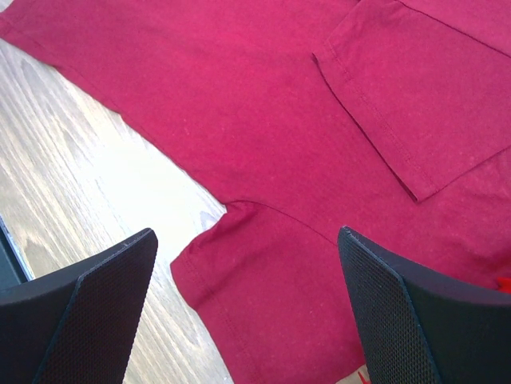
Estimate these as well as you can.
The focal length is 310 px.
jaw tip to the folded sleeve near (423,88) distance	0.264 meters.
